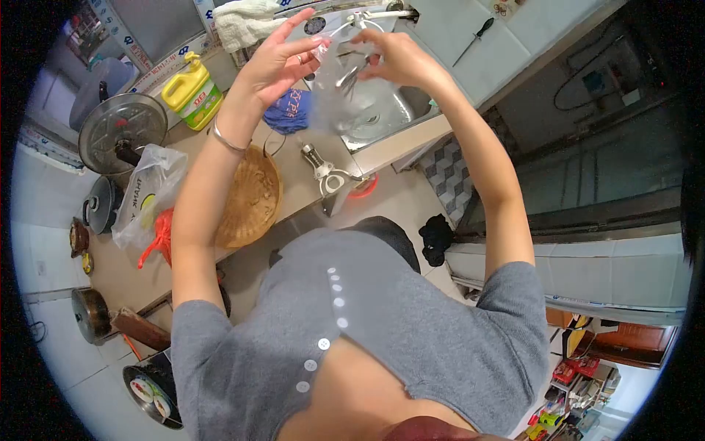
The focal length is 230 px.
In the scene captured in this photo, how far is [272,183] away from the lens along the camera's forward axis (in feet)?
1.879

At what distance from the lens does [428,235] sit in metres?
1.447

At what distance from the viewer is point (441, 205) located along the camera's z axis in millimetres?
1482

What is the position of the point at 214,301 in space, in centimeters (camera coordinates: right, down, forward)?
(-18.0, 11.5, 23.0)

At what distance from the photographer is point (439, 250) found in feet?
4.719

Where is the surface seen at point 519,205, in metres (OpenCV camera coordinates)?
(0.236, -0.009, 0.262)

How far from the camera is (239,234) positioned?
540mm

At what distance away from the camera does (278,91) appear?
0.759 feet

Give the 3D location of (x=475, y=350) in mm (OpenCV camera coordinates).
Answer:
(112, 130, 159)

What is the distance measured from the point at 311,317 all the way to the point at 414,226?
51.88 inches

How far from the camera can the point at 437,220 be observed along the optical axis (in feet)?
4.852

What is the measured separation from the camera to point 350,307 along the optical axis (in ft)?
0.705

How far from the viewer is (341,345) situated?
0.628 feet

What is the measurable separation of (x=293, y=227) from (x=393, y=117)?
0.885 metres
